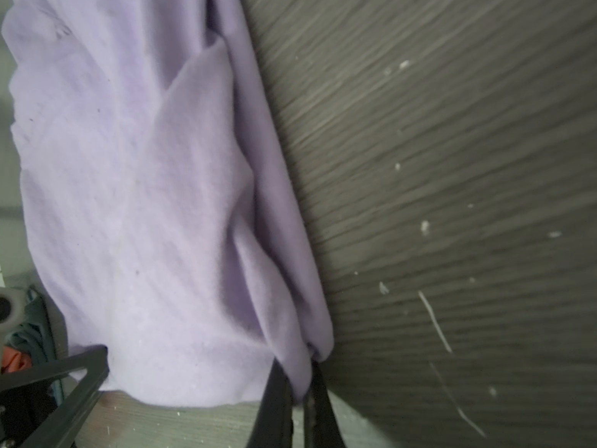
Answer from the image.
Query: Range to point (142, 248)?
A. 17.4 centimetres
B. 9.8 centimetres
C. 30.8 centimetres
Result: B
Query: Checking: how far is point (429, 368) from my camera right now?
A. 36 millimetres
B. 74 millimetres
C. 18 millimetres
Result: B
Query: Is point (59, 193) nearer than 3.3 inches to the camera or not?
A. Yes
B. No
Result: B
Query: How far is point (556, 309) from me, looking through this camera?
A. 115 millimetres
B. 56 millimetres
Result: B
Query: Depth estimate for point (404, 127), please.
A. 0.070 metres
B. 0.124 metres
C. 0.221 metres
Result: A
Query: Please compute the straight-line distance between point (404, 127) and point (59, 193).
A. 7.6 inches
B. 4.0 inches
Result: A
